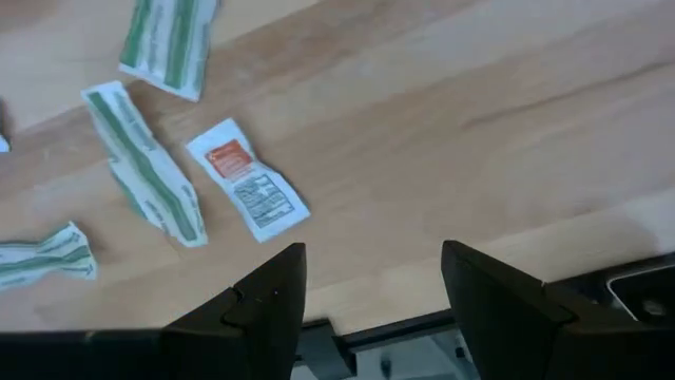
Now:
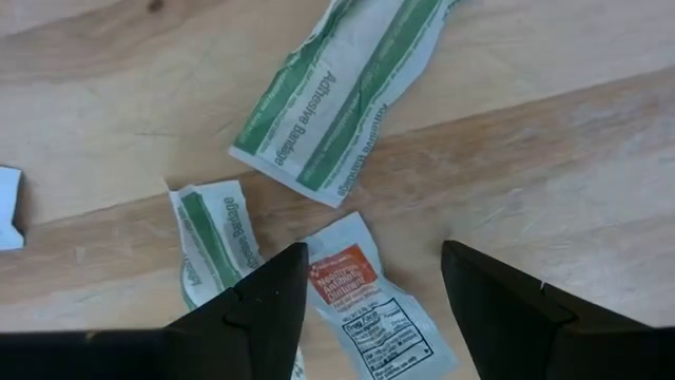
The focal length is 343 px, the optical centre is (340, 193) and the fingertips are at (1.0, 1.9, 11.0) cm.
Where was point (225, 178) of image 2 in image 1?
[112, 80]
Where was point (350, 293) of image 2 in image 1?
[237, 171]
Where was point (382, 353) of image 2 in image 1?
[261, 208]
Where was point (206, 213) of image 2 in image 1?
[107, 106]
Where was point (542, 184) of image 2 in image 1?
[328, 70]
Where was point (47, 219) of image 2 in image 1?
[21, 128]
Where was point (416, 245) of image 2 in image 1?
[263, 126]
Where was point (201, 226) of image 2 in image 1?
[108, 116]
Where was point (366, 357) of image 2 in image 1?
[251, 211]
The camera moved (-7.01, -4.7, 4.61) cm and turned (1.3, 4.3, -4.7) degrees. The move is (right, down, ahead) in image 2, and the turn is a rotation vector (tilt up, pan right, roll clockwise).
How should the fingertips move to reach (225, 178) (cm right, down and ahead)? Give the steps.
Same point in image 1: (112, 80)
Lens distortion: small
Without the rotation = (112, 80) rotated by (-1.3, -4.3, 4.7) degrees = (85, 63)
Parallax in x = 85 - 225 = -140 px
Pixels from centre = 85 - 340 = -255 px
Depth = (focal length * move right - pixels from centre * move ahead) / parallax = (343 * (-7.01) - (-255) * 4.61) / (-140) = (-2404.43 - (-1175.55)) / (-140) = -1228.88 / (-140) = 8.8 cm
Right of the camera = (x - centre x) * depth / focal length = (225 - 340) * 8.8 / 343 = -3.0 cm
Down from the camera = (y - centre y) * depth / focal length = (178 - 193) * 8.8 / 343 = -0.4 cm
Offset = (right, down, depth) - fingertips = (-3.0, -0.4, 8.8) - (1.0, 1.9, 11.0) = (-4.0, -2.3, -2.2) cm
Is that point where the fingertips would close? no
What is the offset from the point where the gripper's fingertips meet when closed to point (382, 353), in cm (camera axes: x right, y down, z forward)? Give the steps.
Same point in image 1: (261, 208)
Lens distortion: small
Without the rotation = (261, 208) rotated by (-1.3, -4.3, 4.7) degrees = (232, 208)
Parallax in x = 232 - 382 = -150 px
Pixels from centre = 232 - 340 = -108 px
Depth = (focal length * move right - pixels from centre * move ahead) / parallax = (343 * (-7.01) - (-108) * 4.61) / (-150) = (-2404.43 - (-497.88)) / (-150) = -1906.55 / (-150) = 12.7 cm
Right of the camera = (x - centre x) * depth / focal length = (382 - 340) * 12.7 / 343 = 1.6 cm
Down from the camera = (y - centre y) * depth / focal length = (353 - 193) * 12.7 / 343 = 5.9 cm
Offset = (right, down, depth) - fingertips = (1.6, 5.9, 12.7) - (1.0, 1.9, 11.0) = (0.6, 4.0, 1.7) cm
Is that point where the fingertips would close? no
